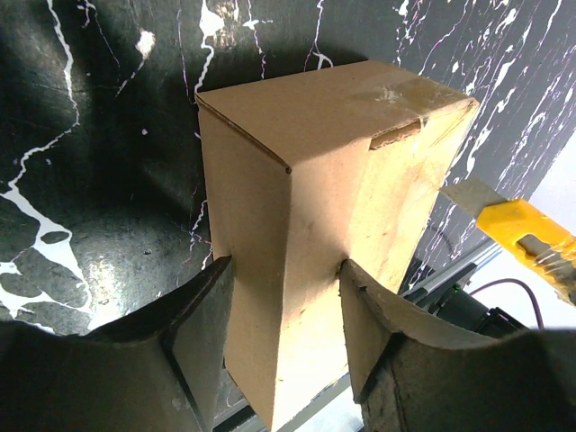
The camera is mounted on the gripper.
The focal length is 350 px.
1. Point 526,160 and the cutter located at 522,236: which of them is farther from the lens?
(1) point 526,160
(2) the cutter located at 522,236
1
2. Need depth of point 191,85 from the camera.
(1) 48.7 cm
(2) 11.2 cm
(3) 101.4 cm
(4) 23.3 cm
2
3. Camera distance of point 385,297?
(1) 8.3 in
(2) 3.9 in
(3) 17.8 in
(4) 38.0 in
2
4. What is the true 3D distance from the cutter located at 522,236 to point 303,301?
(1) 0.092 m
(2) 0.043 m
1
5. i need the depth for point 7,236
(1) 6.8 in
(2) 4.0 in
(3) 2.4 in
2
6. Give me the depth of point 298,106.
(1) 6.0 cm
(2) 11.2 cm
2
